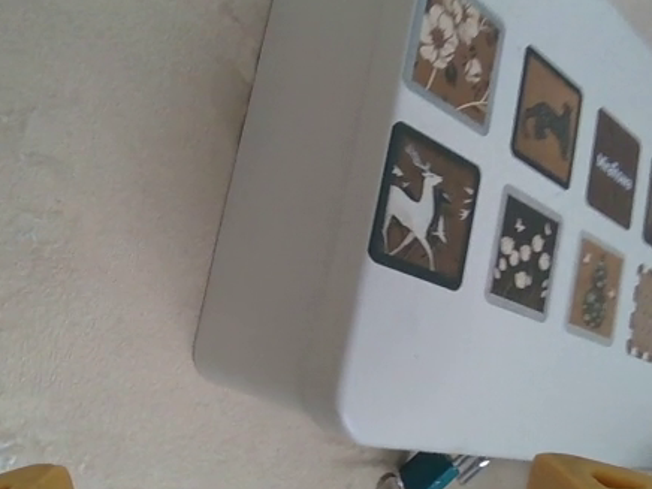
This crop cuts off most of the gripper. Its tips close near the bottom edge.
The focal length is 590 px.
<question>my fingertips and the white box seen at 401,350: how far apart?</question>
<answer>around 7.3 centimetres</answer>
